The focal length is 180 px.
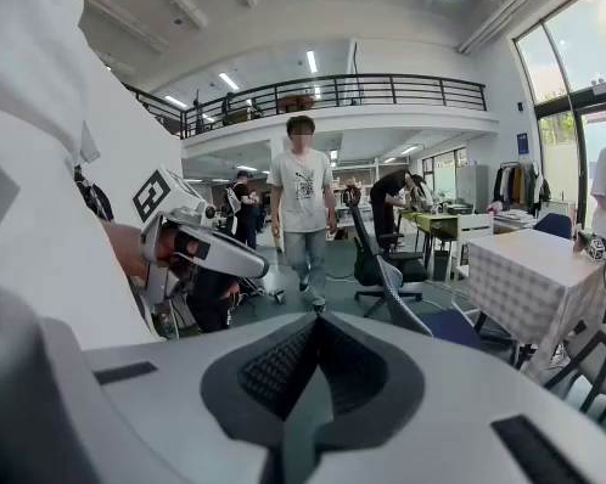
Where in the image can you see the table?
[540, 270]

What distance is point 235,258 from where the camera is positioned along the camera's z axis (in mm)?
183

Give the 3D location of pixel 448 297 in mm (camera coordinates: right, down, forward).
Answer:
(1439, 594, 1500)

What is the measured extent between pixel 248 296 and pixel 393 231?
2.477 metres

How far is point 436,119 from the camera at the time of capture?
9.532 feet

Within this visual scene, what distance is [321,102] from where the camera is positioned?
11.865 ft

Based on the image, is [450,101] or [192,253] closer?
[192,253]

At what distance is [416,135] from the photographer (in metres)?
4.003

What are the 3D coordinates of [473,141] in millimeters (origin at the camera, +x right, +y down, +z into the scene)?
(4877, -2817, 3500)

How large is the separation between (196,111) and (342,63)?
15.963ft

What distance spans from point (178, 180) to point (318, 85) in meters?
4.589

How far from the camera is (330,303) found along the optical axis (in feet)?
6.185

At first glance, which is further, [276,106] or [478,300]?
[276,106]

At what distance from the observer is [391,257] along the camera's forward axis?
3.907ft

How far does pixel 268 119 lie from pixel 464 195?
5.620m

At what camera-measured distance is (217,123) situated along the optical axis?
4071 mm

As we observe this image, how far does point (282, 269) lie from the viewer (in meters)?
2.935

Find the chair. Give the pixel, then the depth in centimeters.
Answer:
(411, 297), 165.8 centimeters

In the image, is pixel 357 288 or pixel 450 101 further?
pixel 450 101
